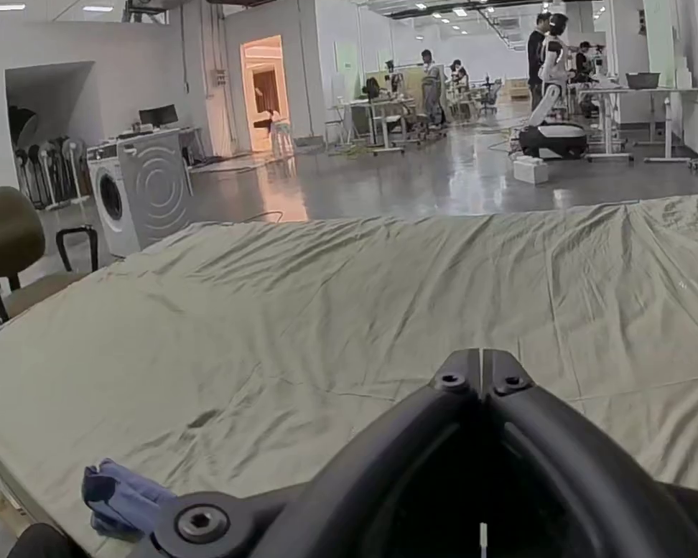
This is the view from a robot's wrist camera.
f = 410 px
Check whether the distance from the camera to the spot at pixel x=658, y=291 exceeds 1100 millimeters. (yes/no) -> No.
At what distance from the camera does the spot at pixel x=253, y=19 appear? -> Looks like 683.8 centimeters.
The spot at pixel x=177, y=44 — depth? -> Close to 684.4 centimeters.
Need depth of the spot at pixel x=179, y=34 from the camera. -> It's roughly 677.0 centimeters from the lens.
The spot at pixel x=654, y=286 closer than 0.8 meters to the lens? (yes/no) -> Yes.
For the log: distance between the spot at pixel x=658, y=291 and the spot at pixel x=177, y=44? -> It's about 866.5 centimeters.
